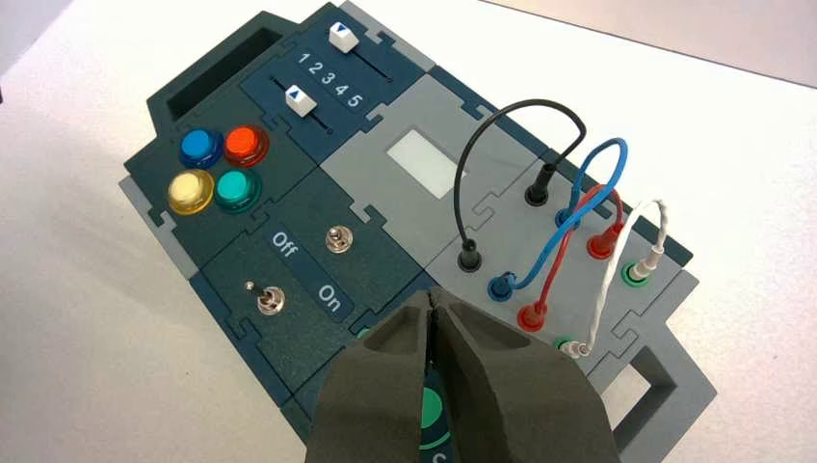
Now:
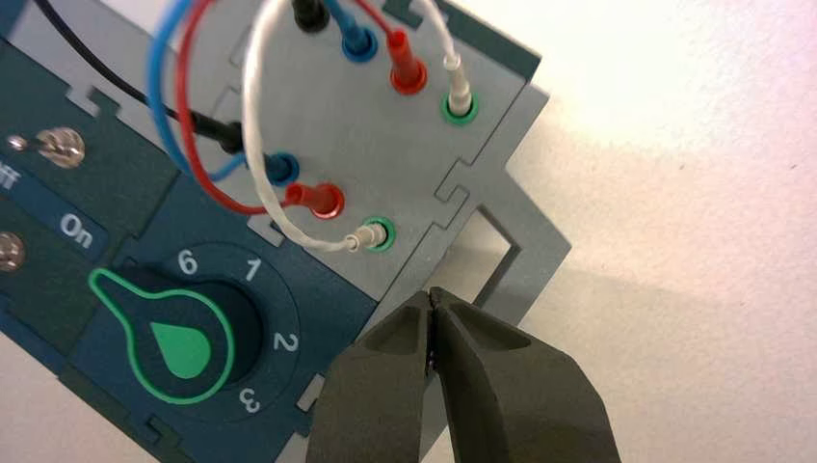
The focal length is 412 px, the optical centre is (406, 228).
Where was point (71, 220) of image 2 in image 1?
[328, 289]
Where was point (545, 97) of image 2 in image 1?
[697, 281]
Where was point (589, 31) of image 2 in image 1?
[696, 237]
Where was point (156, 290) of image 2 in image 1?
hidden
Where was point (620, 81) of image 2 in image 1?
[721, 278]
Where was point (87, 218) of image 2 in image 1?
[340, 291]
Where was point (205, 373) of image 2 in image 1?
[433, 427]
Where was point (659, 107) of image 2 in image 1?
[753, 305]
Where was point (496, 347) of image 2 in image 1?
on the gripper
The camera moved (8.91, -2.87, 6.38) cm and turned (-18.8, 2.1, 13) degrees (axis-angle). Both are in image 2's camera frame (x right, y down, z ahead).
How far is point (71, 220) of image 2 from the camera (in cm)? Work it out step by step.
Match in image 1: (328, 289)
Lens distortion: small
Without the rotation = (328, 289) rotated by (18.8, -2.1, -13) degrees = (313, 172)
Disparity in x = 313 - 71 = 242 px
Pixels from centre = 313 - 406 = -93 px
Depth = (focal length · move right - pixels from centre · move ahead) / disparity = (412 · 8.91 - (-93) · 6.38) / 242 = (3670.92 - (-593.34)) / 242 = 4264.26 / 242 = 17.6 cm
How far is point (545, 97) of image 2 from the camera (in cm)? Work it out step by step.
Match in image 1: (697, 281)
Lens distortion: small
Without the rotation = (697, 281) rotated by (18.8, -2.1, -13) degrees = (674, 79)
Disparity in x = 674 - 545 = 129 px
Pixels from centre = 674 - 406 = 268 px
Depth = (focal length · move right - pixels from centre · move ahead) / disparity = (412 · 8.91 - 268 · 6.38) / 129 = (3670.92 - 1709.84) / 129 = 1961.08 / 129 = 15.2 cm
